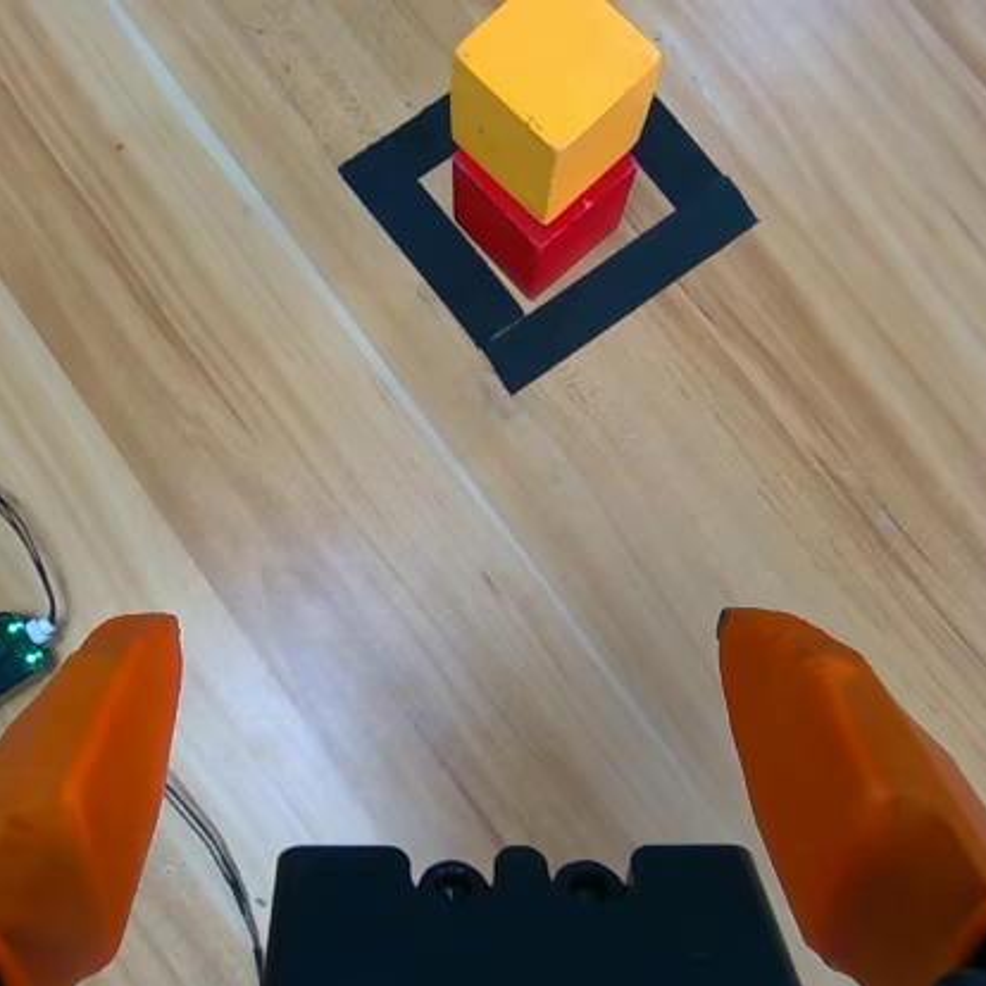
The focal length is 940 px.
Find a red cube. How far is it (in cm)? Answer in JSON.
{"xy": [534, 251], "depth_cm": 28.7}
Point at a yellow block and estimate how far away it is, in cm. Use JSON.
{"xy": [553, 77], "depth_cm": 24.0}
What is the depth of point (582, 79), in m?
0.239
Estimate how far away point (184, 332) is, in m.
0.323
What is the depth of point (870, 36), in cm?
31.5
